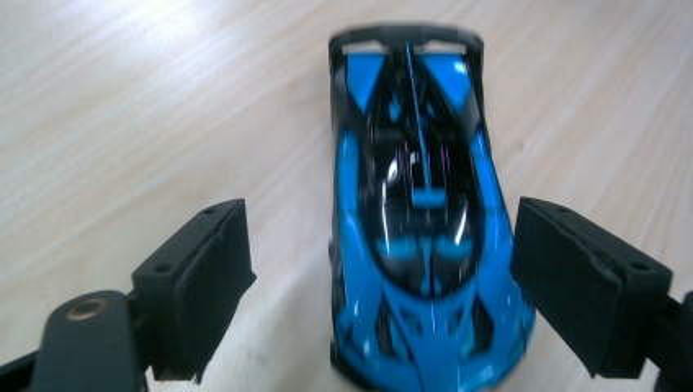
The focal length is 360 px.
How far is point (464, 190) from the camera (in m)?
0.132
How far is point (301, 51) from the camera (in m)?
0.198
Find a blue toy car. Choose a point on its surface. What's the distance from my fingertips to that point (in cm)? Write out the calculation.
Where the fingertips would meet: pixel (376, 219), depth: about 11.4 cm
Blue toy car: pixel (433, 314), depth: about 11.7 cm
Ahead = object depth - fingertip depth = 11.7 - 11.4 = 0.3 cm
Right of the fingertips: about 1.9 cm
Down from the fingertips: about 3.2 cm
Straight-line distance = sqrt(ahead^2 + right^2 + down^2) = sqrt(0.3^2 + 1.9^2 + 3.2^2) = 3.7 cm
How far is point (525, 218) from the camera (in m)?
0.086
